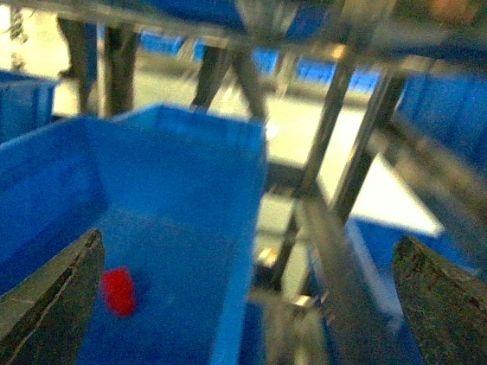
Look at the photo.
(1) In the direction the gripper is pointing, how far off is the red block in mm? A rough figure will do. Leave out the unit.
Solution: 214
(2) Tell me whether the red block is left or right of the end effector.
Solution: left
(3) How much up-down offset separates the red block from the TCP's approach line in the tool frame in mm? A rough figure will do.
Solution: 276 down
